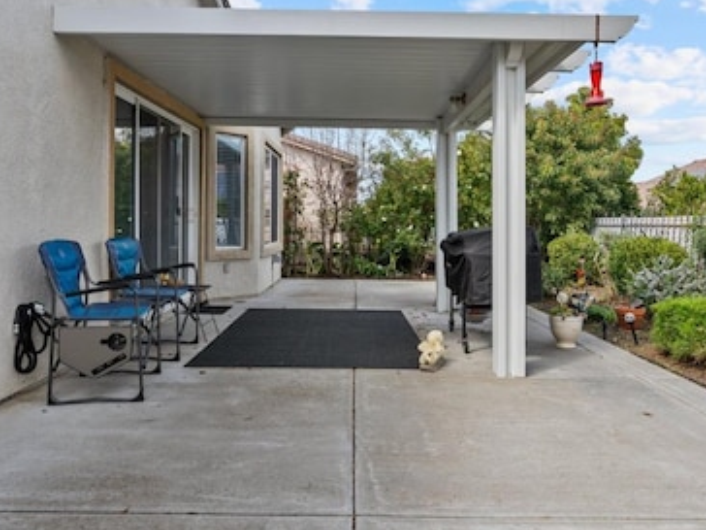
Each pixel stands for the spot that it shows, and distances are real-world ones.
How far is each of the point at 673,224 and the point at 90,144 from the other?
7.49 metres

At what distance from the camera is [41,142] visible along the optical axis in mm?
4433

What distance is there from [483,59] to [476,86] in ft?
2.78

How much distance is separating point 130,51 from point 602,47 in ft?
13.3

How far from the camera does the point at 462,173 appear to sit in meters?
12.3

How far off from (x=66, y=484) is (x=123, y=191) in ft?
12.8

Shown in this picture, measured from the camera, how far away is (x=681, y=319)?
17.8 feet

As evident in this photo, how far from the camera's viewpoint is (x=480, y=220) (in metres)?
12.1

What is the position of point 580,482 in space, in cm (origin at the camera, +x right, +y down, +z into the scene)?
(112, 106, 303)

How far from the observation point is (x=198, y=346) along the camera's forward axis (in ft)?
19.9

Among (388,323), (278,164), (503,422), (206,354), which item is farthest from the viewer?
(278,164)

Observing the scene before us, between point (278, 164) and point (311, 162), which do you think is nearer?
point (278, 164)

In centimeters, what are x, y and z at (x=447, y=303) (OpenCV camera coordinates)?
(131, 52, 842)

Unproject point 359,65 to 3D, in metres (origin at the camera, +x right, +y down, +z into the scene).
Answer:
(0.07, -1.86, 5.45)

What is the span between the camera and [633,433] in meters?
3.74

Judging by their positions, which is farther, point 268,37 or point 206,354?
point 206,354

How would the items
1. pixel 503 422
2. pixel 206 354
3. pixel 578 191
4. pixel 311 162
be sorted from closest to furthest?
pixel 503 422 < pixel 206 354 < pixel 578 191 < pixel 311 162

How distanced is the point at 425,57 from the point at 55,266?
3.44 metres

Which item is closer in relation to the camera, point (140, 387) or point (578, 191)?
point (140, 387)

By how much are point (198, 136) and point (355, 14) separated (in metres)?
4.88

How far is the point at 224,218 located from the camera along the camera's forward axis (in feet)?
30.9

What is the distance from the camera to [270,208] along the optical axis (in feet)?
38.1

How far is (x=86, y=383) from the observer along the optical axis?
474 centimetres
